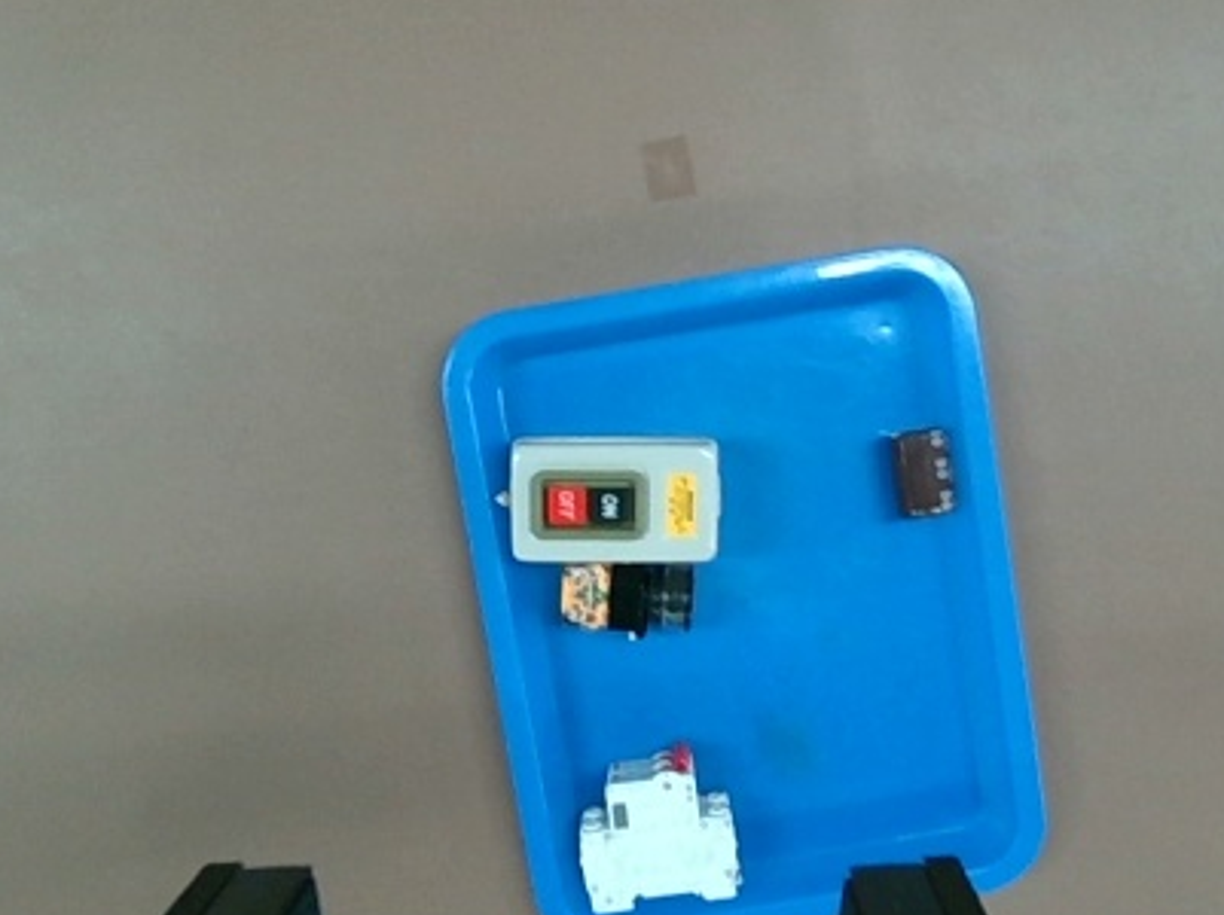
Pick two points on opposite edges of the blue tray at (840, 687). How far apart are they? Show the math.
Physical size ≈ 26.2 cm
Edge pixels: (491, 644), (1009, 558)
Size in pixels = √((1009 − 491)² + (644 − 558)²) = 525 px
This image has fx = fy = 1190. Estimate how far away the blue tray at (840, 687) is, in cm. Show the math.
Depth = focal length × physical size ÷ size in pixels = 1190 × 26.2 ÷ 525 = 59.4 cm
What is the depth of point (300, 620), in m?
0.620
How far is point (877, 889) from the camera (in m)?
0.177
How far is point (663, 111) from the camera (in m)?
0.597
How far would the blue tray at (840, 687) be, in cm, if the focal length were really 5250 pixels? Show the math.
Depth = focal length × physical size ÷ size in pixels = 5250 × 26.2 ÷ 525 = 262.0 cm
